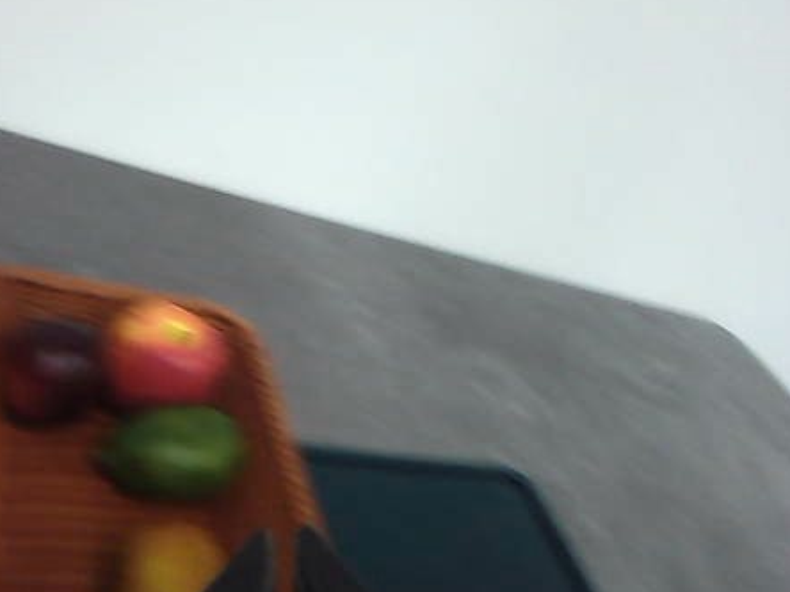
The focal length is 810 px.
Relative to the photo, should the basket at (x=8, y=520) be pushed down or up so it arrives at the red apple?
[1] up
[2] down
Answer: [1] up
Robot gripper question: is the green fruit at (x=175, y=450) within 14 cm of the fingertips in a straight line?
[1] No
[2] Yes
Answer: [1] No
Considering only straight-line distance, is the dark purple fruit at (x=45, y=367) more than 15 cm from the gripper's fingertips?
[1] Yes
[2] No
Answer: [1] Yes
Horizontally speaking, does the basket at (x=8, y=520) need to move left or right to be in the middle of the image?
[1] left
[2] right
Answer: [2] right
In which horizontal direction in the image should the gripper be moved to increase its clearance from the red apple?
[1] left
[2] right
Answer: [2] right
